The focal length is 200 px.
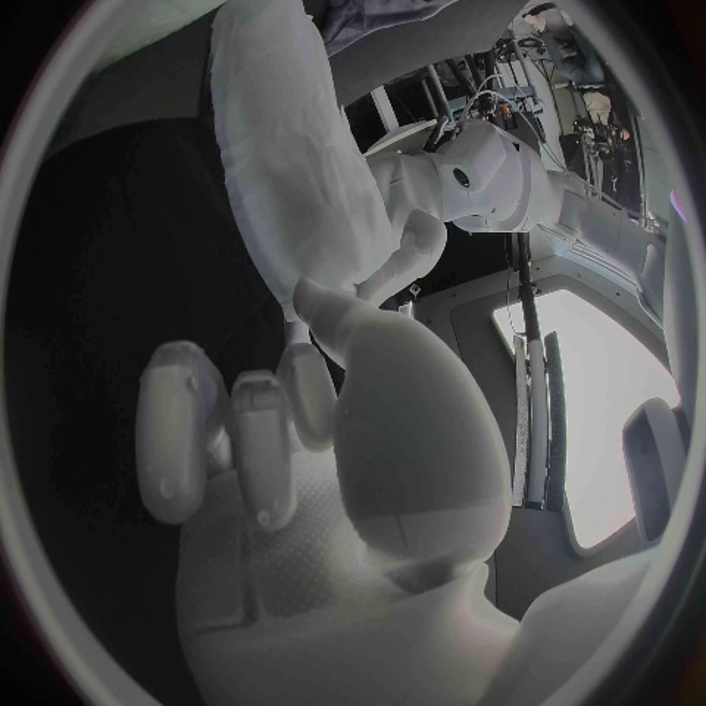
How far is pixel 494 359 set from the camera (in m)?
1.476

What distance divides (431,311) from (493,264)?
110.9 cm

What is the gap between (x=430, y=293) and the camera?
100.98 inches

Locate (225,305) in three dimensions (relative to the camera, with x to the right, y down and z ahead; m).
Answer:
(-0.355, -0.109, 0.508)

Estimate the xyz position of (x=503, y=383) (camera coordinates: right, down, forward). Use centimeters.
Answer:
(126.9, 20.3, 130.5)

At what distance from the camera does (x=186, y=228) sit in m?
0.390

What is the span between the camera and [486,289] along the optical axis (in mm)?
2114

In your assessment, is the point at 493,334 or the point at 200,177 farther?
the point at 493,334

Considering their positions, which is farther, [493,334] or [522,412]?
[493,334]

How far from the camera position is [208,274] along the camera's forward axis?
457mm

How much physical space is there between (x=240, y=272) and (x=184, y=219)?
0.223 m

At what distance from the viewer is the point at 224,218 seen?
0.510 meters

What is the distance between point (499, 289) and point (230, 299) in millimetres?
2739

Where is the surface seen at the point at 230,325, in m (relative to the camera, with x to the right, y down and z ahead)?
(-0.342, -0.061, 0.517)

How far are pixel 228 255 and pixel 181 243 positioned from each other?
15.9cm

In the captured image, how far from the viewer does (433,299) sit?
245.6 cm

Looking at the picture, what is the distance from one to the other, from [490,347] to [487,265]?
4.124ft

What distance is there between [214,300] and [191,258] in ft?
0.378

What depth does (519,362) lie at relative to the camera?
1.370 ft

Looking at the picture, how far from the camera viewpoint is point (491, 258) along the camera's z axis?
84.50 inches
